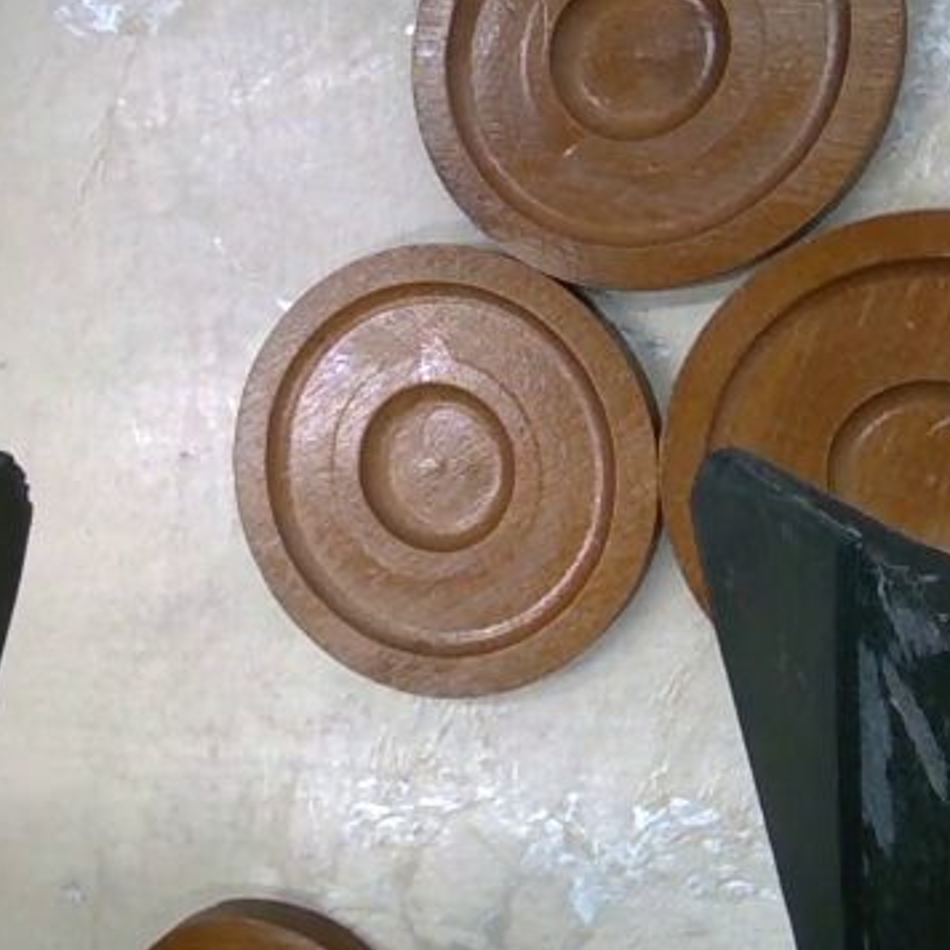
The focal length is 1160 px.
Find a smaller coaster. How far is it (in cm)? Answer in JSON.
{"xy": [446, 422], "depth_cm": 28.2}
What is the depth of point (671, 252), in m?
0.256
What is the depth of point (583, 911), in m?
0.277
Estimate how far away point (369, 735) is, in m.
0.302
